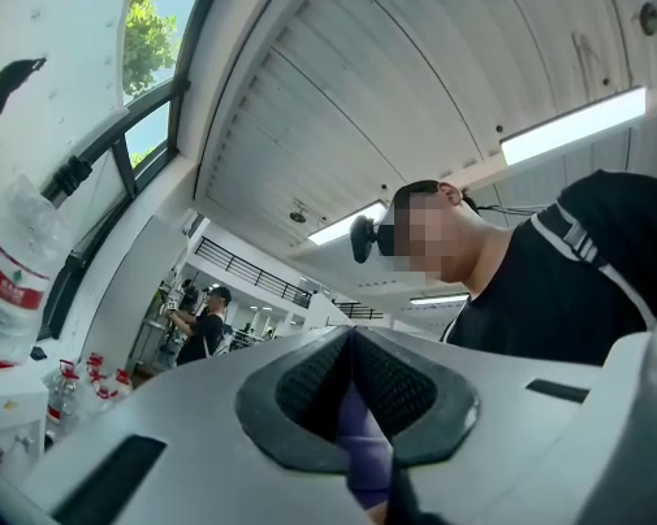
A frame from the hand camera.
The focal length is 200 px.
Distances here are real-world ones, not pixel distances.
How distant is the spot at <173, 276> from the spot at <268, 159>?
About 162 centimetres.
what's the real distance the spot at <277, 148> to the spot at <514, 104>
About 213 centimetres.
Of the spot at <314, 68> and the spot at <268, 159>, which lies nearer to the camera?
The spot at <314, 68>.
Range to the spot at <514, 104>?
About 74 centimetres.
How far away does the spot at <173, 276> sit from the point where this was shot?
About 183 centimetres.
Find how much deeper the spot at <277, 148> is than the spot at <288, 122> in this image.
About 29 centimetres.
